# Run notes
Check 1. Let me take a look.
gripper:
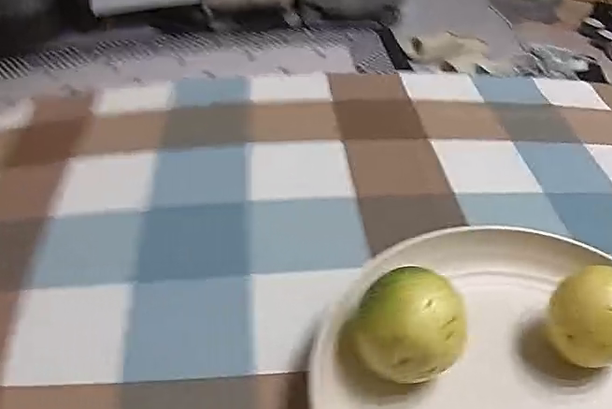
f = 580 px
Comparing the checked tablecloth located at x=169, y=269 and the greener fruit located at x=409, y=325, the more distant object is the checked tablecloth.
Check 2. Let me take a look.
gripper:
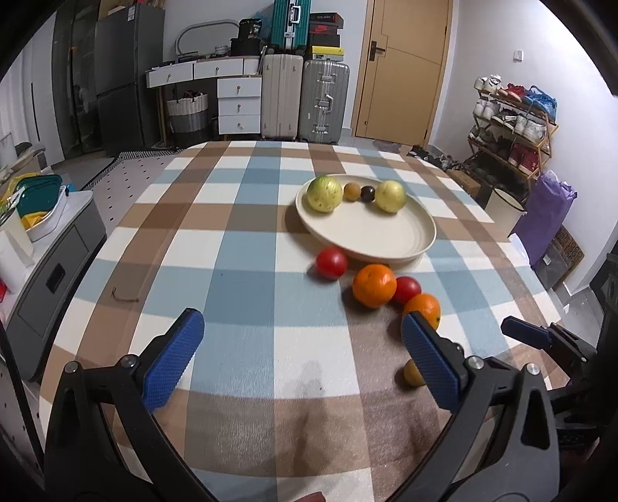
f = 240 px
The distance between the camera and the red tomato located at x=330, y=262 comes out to 229 mm.
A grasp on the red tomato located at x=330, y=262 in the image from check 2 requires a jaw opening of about 33 mm.
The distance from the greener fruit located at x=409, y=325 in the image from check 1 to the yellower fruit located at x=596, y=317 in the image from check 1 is 91 mm.
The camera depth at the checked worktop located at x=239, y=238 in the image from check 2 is 278 mm.
